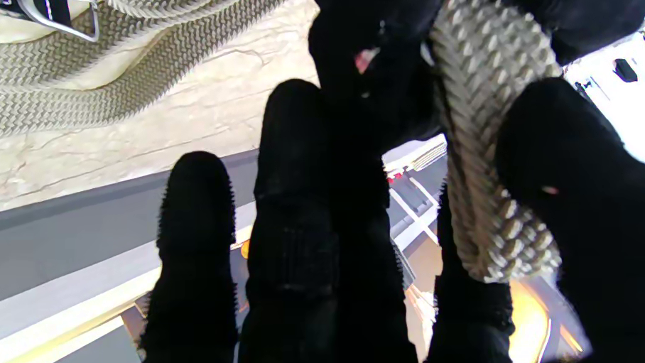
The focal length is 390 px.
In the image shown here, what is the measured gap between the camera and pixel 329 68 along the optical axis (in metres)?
0.085

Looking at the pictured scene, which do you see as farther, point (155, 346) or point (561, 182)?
point (155, 346)

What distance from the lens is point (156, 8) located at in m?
0.224

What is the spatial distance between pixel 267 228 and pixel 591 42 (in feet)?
0.340

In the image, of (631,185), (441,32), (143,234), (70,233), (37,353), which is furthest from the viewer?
(143,234)

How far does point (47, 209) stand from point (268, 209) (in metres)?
0.415

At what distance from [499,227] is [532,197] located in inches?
0.83

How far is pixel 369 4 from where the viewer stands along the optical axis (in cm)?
7.6

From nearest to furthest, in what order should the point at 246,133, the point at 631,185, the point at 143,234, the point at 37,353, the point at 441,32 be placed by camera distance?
the point at 631,185 → the point at 441,32 → the point at 37,353 → the point at 143,234 → the point at 246,133

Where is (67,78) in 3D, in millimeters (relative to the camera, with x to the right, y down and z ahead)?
(-149, -60, 240)

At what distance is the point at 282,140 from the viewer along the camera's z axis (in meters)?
0.097

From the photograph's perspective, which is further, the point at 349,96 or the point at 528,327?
the point at 528,327

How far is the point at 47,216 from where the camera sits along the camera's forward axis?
40.9 cm

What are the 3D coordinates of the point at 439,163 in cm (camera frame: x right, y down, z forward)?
(33.9, -5.3, 110.1)

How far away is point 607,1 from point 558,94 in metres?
0.043

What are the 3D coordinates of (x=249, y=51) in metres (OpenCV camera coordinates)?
(-0.070, -0.128, 0.393)

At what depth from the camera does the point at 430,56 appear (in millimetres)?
91

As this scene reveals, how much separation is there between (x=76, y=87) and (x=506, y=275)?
313 mm

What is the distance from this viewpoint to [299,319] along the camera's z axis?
88mm

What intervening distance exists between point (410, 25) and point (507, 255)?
2.29 inches

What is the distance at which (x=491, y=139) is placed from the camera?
87mm

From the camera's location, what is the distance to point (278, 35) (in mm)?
398

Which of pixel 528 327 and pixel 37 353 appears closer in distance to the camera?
pixel 37 353
